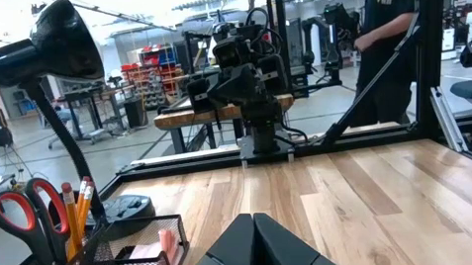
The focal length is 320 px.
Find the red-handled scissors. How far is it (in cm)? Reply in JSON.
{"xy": [45, 237], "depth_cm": 31.2}
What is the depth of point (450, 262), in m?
0.34
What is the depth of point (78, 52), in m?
0.47
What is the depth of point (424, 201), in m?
0.47
